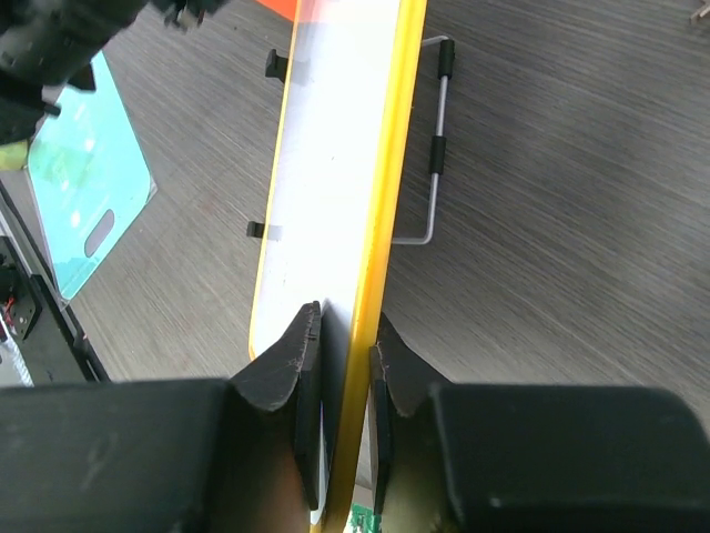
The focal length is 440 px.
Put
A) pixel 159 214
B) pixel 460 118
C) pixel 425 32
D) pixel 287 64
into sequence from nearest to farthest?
pixel 460 118
pixel 425 32
pixel 287 64
pixel 159 214

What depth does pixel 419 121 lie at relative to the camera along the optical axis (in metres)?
0.328

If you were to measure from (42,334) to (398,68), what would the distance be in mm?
709

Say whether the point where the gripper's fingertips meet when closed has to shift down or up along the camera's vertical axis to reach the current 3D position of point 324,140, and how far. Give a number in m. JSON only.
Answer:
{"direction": "up", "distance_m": 0.071}

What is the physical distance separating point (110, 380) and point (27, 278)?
26.2 centimetres

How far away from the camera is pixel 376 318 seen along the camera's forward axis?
0.113 metres

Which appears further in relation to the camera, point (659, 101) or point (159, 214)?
point (159, 214)

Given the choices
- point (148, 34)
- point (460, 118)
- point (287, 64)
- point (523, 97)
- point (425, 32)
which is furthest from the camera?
point (148, 34)

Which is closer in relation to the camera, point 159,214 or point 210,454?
point 210,454

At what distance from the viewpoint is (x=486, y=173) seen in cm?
29.8

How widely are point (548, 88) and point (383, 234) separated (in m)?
0.231

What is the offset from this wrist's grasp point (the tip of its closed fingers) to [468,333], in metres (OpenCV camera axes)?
(0.079, 0.028, 0.148)

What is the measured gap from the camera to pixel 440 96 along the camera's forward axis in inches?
12.56

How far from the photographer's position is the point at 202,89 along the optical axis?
0.476 metres

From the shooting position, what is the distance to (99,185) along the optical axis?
579 mm

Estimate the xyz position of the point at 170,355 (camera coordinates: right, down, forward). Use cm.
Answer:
(-20.3, 9.8, 47.1)

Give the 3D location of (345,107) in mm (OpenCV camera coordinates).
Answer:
(-4, -56, 153)

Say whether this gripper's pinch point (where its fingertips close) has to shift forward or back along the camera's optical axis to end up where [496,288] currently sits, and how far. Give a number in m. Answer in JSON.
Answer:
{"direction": "forward", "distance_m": 0.140}

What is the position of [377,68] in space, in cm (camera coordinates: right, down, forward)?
(0.6, -5.6, 12.4)

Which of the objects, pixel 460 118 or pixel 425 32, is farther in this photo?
pixel 425 32

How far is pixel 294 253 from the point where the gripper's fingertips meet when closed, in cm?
8.0

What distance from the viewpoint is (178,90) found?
1.639 feet

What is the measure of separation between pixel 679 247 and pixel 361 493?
26.4 centimetres

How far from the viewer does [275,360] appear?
0.314 ft

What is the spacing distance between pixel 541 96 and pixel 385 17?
199 millimetres

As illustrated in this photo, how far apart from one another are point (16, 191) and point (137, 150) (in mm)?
360

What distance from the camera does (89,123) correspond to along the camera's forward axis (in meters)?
0.609
